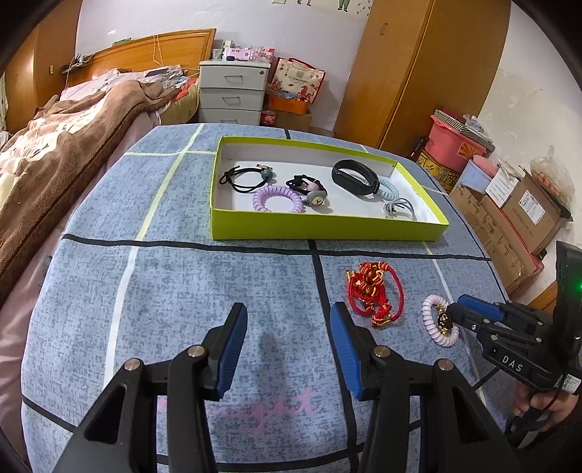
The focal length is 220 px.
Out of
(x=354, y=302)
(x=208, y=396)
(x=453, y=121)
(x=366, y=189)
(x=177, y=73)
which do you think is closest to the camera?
(x=208, y=396)

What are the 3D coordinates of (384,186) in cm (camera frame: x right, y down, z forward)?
(14.8, -9.7, 30.9)

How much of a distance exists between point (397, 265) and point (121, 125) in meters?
0.740

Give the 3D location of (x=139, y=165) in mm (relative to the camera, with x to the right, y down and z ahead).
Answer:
(-197, -113, 234)

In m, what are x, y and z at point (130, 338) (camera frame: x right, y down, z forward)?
(-0.106, 0.059, 0.115)

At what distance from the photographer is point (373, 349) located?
0.254 feet

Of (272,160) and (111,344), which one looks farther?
(272,160)

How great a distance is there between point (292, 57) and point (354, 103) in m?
0.583

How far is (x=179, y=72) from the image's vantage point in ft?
3.245

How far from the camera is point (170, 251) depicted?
166 mm

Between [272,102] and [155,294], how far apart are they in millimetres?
1551

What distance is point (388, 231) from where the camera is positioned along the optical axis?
0.216 metres

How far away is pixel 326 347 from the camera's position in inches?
5.65

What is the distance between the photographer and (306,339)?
5.75 inches

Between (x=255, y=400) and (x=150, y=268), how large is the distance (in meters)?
0.124

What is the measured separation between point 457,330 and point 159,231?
11.85 inches

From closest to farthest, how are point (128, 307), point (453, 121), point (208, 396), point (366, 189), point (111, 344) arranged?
point (208, 396), point (111, 344), point (128, 307), point (366, 189), point (453, 121)

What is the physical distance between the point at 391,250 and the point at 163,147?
0.340m

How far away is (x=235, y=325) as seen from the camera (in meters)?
0.096

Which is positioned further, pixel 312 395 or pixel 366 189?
pixel 366 189

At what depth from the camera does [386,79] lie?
33.19 inches

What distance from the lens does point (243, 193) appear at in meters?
0.230

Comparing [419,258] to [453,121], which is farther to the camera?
[453,121]
